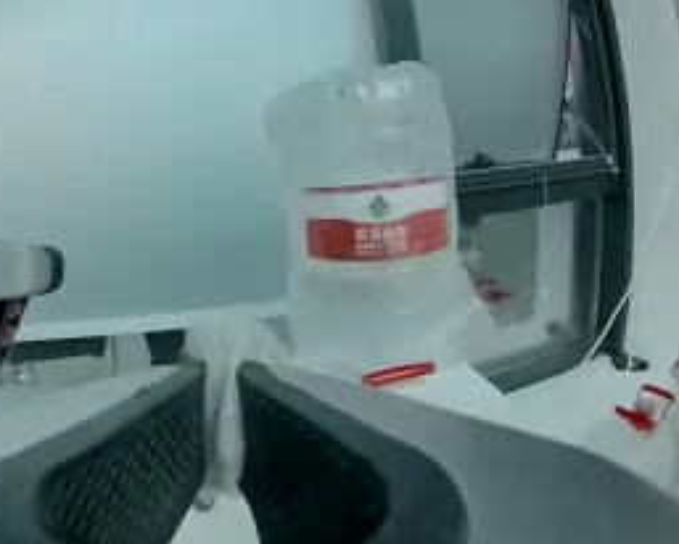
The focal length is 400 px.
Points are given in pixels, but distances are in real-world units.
**Judging from the image, how far is point column 35, row 289 from point column 170, row 320? Round it. Answer in a sentence.**
The vector from point column 35, row 289 to point column 170, row 320 has a length of 0.96 m.

**What depth would a depth sensor at the camera report for point column 194, row 106? Round it. Answer in a sentence.**
Relative to the camera, point column 194, row 106 sits at a depth of 0.93 m.

**How far is point column 35, row 289 from where the picture was taken? Round it. Answer in a sentence.**
From the lens, point column 35, row 289 is about 0.17 m away.

**Out of point column 289, row 175 and point column 170, row 320, which one is the farther away? Answer in a sentence.**
Given point column 289, row 175 and point column 170, row 320, the farther one from the lens is point column 170, row 320.

**What depth does the camera see point column 342, row 180 at? Round it. Answer in a sentence.**
The depth at point column 342, row 180 is 0.52 m.

**farther from camera: point column 254, row 56 or point column 310, row 162? Answer in a sentence.**
Comparing point column 310, row 162 and point column 254, row 56, the more distant object is point column 254, row 56.

